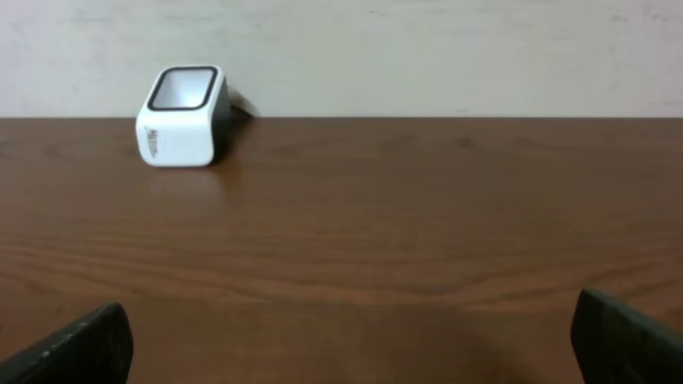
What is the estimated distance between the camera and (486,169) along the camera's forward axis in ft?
1.593

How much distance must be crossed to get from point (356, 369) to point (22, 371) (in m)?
0.237

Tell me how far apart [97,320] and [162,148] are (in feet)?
1.484

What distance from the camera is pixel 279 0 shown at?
0.547m

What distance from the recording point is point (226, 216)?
42.8cm

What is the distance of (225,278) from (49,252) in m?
0.171

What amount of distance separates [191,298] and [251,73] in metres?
0.362

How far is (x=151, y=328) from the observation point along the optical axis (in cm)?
31.5

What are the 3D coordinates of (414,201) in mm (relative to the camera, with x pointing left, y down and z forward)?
(-73, 9, 436)

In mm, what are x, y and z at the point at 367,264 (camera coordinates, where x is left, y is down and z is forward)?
(-21, 60, 362)

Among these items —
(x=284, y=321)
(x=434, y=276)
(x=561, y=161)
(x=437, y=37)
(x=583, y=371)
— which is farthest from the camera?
(x=437, y=37)

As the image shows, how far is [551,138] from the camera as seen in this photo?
0.545 metres

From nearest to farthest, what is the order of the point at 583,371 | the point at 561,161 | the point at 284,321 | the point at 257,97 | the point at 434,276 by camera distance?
the point at 583,371 < the point at 284,321 < the point at 434,276 < the point at 561,161 < the point at 257,97

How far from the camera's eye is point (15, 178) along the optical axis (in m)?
0.504

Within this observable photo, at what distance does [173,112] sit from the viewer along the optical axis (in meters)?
0.483

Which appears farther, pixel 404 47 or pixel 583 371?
pixel 404 47

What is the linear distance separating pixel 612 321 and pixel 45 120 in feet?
2.514

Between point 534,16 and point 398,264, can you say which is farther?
point 534,16

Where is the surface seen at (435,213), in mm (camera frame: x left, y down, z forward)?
(-90, 20, 420)

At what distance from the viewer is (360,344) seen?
29.7 centimetres

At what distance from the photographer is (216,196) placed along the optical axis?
0.459 meters

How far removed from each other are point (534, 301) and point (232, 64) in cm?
47.6

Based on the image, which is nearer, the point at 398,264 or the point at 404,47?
the point at 398,264
